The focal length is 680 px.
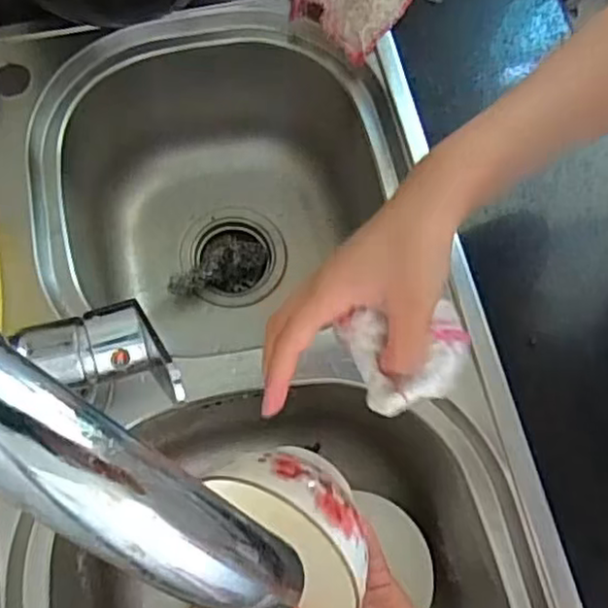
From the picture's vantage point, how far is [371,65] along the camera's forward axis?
0.57 m

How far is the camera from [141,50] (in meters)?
0.57

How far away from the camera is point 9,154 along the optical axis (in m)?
0.52

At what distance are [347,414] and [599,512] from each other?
218 mm

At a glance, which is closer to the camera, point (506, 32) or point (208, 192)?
point (506, 32)

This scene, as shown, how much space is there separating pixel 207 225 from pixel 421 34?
11.19 inches

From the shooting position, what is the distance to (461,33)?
588 millimetres

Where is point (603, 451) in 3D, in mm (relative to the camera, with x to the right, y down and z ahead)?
(207, 101, 493)

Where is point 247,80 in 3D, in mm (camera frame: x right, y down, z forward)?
(-59, -230, 683)

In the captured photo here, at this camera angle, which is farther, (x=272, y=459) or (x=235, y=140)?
(x=235, y=140)

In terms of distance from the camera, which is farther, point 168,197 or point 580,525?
point 168,197

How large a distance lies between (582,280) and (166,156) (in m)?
0.40

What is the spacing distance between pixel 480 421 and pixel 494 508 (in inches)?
2.32

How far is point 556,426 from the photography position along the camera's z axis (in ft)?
1.64

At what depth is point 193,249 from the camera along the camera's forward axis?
0.71 metres

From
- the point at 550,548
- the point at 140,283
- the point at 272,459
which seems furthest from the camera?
the point at 140,283

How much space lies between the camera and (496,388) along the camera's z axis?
487 mm

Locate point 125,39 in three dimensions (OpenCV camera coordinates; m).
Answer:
(-0.152, -0.226, 0.558)

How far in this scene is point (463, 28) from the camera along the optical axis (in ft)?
1.93

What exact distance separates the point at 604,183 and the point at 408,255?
9.65 inches

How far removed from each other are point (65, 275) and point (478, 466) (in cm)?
33.4

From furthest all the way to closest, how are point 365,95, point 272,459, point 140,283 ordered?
point 140,283
point 365,95
point 272,459

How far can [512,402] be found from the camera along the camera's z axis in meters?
0.48
